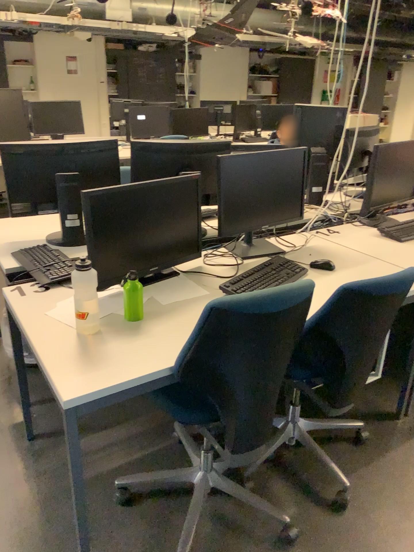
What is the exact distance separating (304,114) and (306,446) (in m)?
2.11

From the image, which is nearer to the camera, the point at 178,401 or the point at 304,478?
the point at 178,401

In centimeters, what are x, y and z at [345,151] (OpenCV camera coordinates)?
(73, -63, 241)

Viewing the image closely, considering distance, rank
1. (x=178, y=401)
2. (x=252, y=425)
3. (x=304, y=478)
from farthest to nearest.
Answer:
1. (x=304, y=478)
2. (x=178, y=401)
3. (x=252, y=425)

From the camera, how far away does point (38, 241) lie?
2.38 metres

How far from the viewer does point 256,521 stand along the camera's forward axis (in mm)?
1652

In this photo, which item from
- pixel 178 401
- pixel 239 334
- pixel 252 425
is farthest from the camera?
pixel 178 401

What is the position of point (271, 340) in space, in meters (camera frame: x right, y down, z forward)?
(0.18, 0.19, 1.26)

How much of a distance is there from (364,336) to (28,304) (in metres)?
1.18

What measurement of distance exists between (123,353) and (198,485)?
687 mm

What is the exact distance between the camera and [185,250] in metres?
2.02

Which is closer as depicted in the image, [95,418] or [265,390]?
[265,390]

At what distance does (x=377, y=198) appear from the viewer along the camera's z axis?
2949mm

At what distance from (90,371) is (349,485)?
1209mm

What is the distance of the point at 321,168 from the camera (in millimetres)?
2953

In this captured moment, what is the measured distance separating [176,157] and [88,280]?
3.69 ft

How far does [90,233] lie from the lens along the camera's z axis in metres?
1.65

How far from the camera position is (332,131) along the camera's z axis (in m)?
2.85

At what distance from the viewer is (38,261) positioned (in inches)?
77.4

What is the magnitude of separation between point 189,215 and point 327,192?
3.01 feet

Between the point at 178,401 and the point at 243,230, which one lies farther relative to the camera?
the point at 243,230

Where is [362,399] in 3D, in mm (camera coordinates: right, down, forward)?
(800, 661, 2346)

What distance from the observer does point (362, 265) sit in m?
2.08
